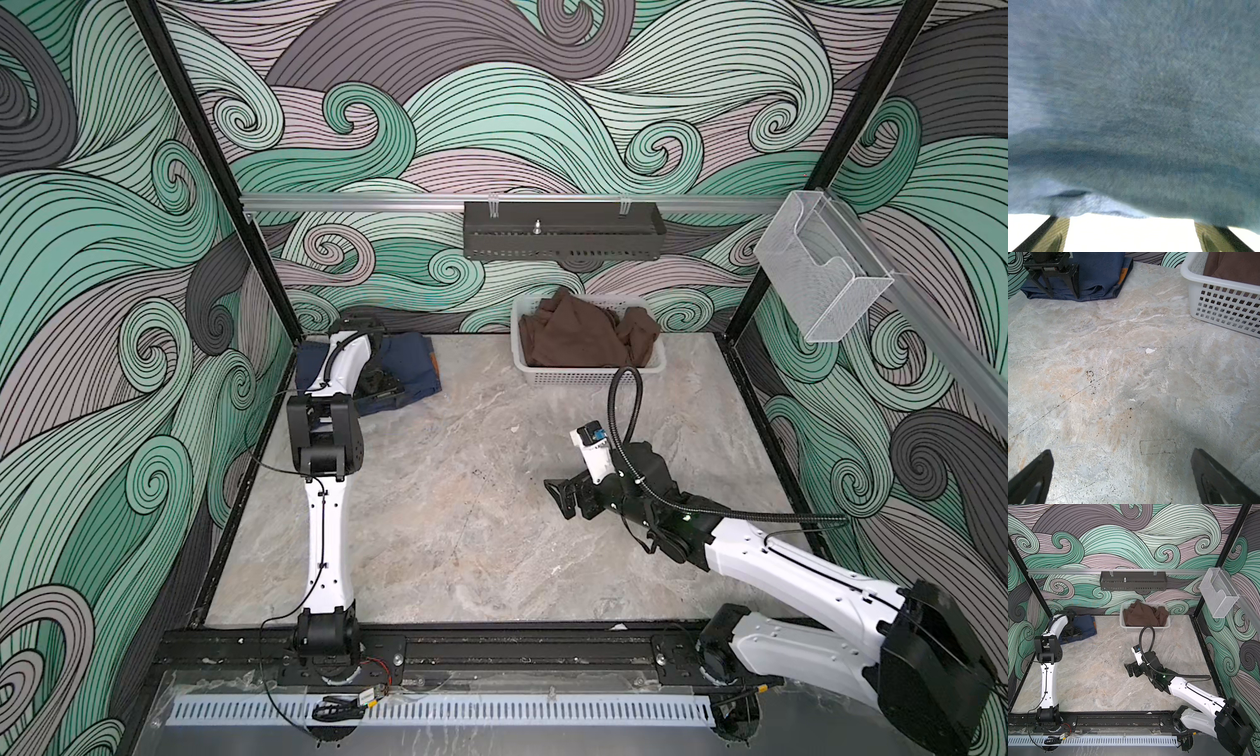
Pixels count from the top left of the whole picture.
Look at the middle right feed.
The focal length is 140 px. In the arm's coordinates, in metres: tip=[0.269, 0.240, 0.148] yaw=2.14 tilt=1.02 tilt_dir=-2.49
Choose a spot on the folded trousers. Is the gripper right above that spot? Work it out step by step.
Folded trousers: at (1100, 280)
Going straight down, the gripper lands at: (1131, 465)
Gap right in the image ≈ -0.074 m
Gap up in the image ≈ 0.433 m
Image right, in the arm's axes = (cos(yaw), sin(yaw)) = (cos(2.14), sin(2.14)) = (-0.539, 0.842)
Image up, in the arm's axes = (-sin(yaw), cos(yaw)) = (-0.842, -0.539)
Move = gap right · image right + gap up · image up = -0.074 · (-0.539, 0.842) + 0.433 · (-0.842, -0.539) = (-0.325, -0.296) m
Target = tip + move = (0.269, 0.240) + (-0.325, -0.296) = (-0.056, -0.056) m
Length of the move = √((-0.325)² + (-0.296)²) = 0.440 m
Lined up (within 0.02 m)? 0.440 ≥ 0.02, so no
